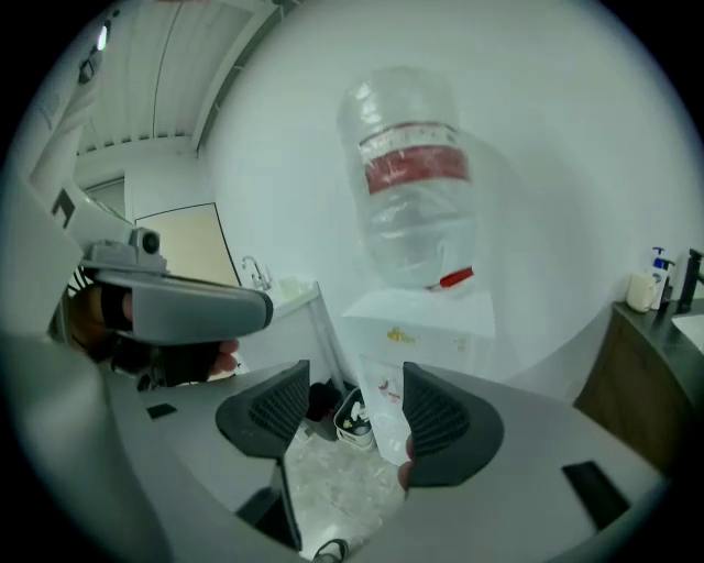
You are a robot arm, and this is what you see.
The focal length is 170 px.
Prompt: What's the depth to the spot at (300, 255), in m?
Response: 0.828 meters

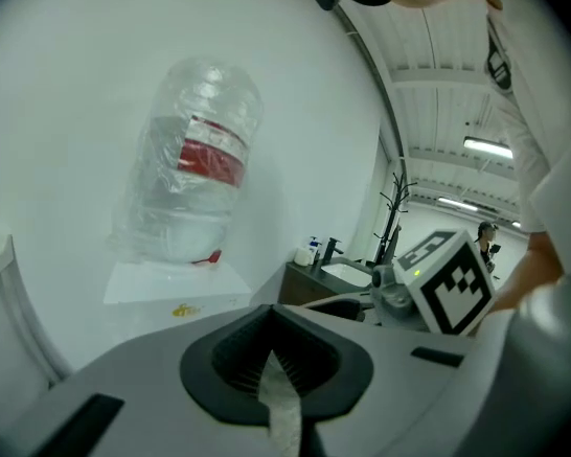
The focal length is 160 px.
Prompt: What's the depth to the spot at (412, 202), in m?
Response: 3.757 meters

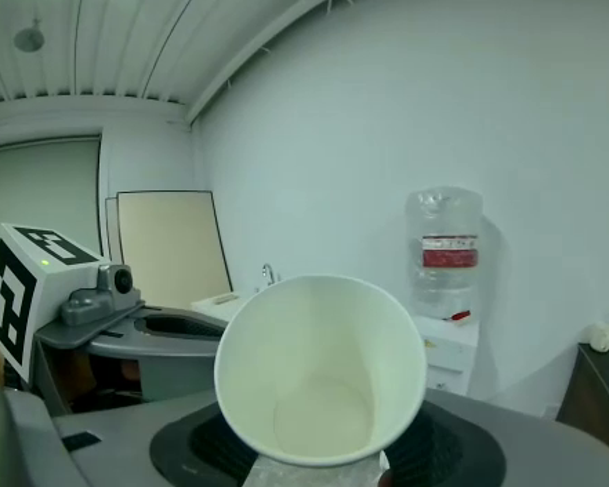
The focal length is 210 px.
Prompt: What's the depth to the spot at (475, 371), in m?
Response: 0.620 meters

